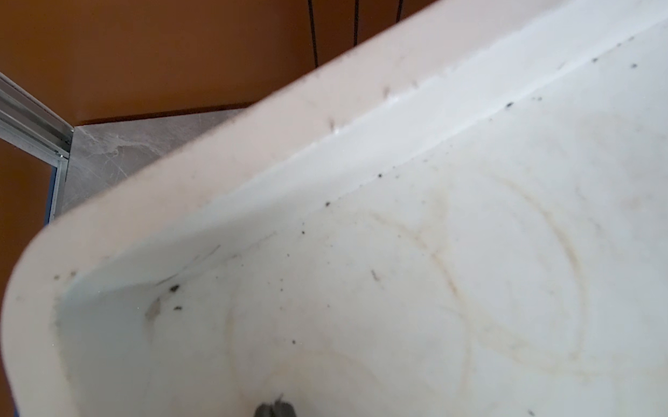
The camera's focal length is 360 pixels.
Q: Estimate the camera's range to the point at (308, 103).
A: 3.2 in
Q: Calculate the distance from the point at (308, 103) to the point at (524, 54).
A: 2.1 in
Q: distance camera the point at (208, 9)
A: 11.6 in
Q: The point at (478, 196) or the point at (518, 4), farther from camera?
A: the point at (478, 196)
